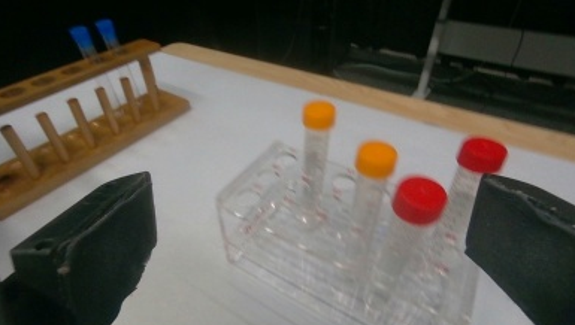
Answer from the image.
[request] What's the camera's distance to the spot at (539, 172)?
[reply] About 33.9cm.
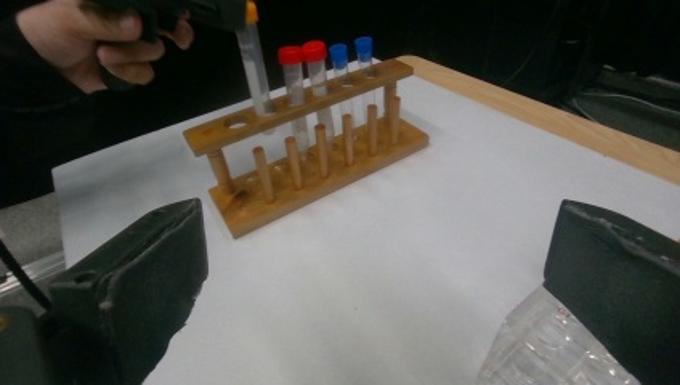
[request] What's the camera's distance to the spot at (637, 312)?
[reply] About 6.6cm.
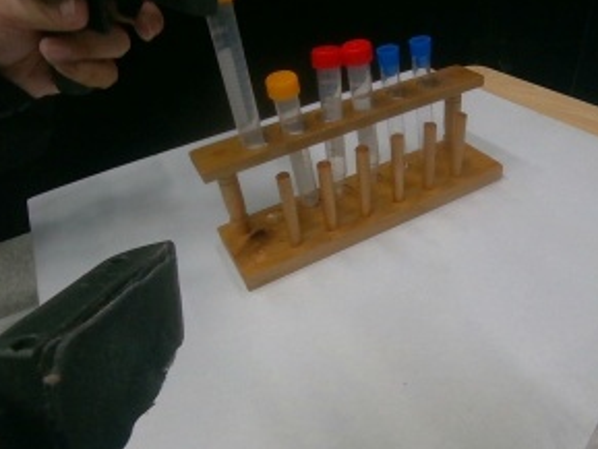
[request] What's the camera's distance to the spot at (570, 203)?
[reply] About 34.1cm.
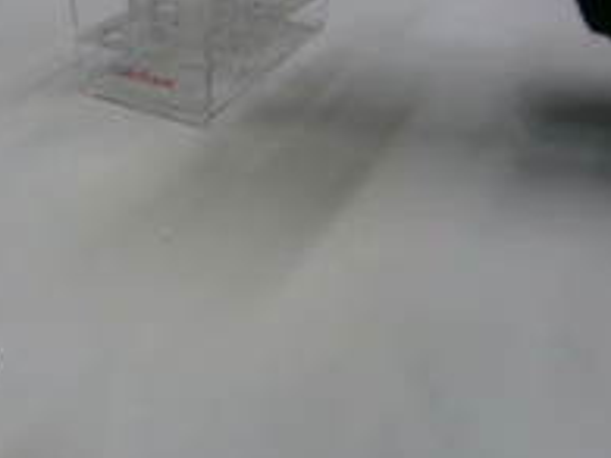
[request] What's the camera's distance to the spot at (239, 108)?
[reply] About 35.5cm.
